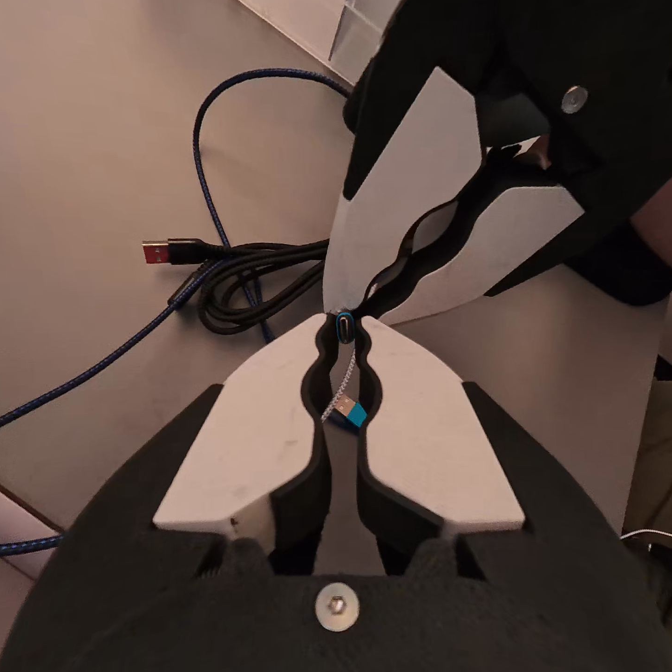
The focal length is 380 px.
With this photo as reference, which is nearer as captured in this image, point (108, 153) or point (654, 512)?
point (108, 153)

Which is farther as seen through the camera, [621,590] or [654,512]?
[654,512]

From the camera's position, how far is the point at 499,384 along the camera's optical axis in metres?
0.278

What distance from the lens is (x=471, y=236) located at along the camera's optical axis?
0.402 feet

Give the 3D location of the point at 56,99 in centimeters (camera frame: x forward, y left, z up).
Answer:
(21.7, 15.4, 13.1)

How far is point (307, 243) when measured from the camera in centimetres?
22.8

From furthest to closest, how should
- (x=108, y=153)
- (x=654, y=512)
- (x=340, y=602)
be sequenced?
(x=654, y=512)
(x=108, y=153)
(x=340, y=602)

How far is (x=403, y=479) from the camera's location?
0.070 meters

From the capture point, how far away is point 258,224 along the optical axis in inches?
9.49

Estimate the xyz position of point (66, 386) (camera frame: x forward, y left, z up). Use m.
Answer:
(0.200, 0.139, -0.026)

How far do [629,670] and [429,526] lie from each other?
0.096 feet

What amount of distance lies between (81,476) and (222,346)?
0.099 m

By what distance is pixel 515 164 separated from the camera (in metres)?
0.120

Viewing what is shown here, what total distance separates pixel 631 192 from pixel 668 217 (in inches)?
9.45

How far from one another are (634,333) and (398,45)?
342 millimetres

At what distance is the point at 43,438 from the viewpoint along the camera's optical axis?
0.199 metres

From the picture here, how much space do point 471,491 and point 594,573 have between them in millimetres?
21

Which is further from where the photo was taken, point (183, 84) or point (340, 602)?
point (183, 84)

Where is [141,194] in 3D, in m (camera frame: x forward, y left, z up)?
(0.224, 0.112, 0.082)

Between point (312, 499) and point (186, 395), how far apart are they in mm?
170

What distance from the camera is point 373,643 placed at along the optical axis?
4.5 centimetres

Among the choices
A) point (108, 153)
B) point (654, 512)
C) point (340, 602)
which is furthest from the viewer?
point (654, 512)

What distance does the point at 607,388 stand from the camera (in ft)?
1.003
